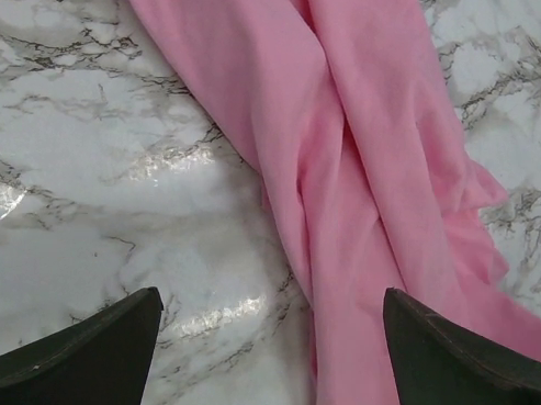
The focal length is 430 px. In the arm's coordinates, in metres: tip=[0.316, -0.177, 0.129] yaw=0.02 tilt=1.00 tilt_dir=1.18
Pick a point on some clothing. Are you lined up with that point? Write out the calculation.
Clothing: at (313, 69)
Where the gripper would land if lowered straight down: (175, 280)
Error right in the picture: about 0.066 m
Error up in the picture: about 0.118 m
Picture right, in the arm's axes = (cos(yaw), sin(yaw)) = (cos(0.02), sin(0.02)) = (1.000, 0.020)
Picture up, in the arm's axes = (-sin(yaw), cos(yaw)) = (-0.020, 1.000)
Move = error right * picture right + error up * picture up = 0.066 * (1.000, 0.020) + 0.118 * (-0.020, 1.000) = (0.064, 0.119) m
New position = tip + move = (0.316, -0.177) + (0.064, 0.119) = (0.380, -0.058) m
Distance to move = sqrt(0.064^2 + 0.119^2) = 0.135 m
Lined up (within 0.02 m)? 0.135 >= 0.02, so no
